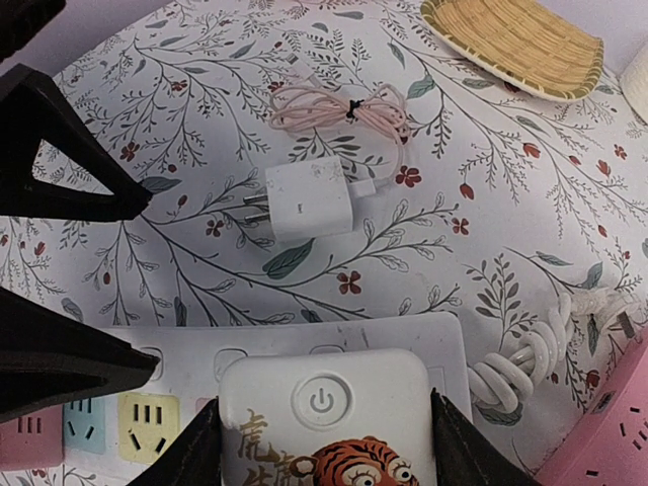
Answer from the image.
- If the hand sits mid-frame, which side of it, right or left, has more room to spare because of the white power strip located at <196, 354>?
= right
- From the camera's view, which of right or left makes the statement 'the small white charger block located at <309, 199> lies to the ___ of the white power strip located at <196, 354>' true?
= right
